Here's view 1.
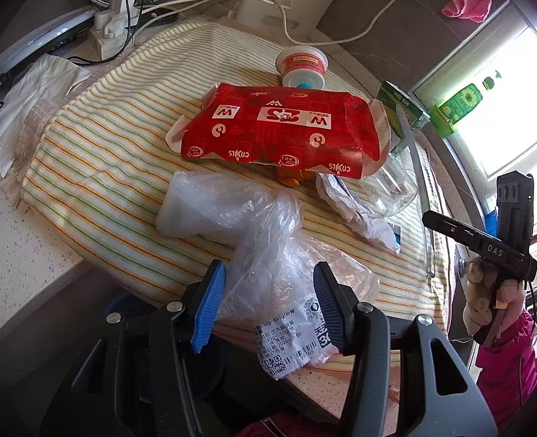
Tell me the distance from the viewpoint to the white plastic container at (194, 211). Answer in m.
About 0.123 meters from the camera.

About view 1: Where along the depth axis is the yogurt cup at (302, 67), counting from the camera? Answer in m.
Roughly 0.232 meters from the viewpoint.

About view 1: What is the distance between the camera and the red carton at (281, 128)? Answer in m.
I'd estimate 0.143 meters.

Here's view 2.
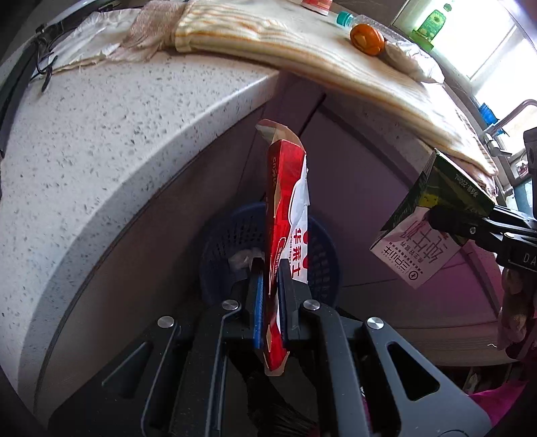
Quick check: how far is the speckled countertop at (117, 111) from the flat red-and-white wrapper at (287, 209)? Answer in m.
My estimate is 0.116 meters.

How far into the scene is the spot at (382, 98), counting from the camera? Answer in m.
The camera is 0.138 meters from the spot at (382, 98).

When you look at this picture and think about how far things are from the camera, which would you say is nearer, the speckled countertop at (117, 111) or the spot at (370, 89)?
It looks like the speckled countertop at (117, 111) is nearer.

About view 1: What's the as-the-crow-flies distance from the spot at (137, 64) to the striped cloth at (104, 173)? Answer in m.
Around 0.150 meters.

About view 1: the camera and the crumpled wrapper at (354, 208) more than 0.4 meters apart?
No.

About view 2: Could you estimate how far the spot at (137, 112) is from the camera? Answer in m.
The camera is 0.089 meters from the spot at (137, 112).

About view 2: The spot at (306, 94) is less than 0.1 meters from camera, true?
No.

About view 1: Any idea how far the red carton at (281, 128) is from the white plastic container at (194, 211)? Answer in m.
Looks like 0.083 meters.

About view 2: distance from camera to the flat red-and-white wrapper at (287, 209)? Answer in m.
Around 0.108 meters.

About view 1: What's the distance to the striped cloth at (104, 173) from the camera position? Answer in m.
It's roughly 0.112 meters from the lens.

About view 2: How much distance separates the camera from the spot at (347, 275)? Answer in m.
The depth is 0.478 meters.

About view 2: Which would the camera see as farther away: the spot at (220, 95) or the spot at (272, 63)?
The more distant is the spot at (272, 63).

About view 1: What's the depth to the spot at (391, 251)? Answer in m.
0.195 meters, roughly.

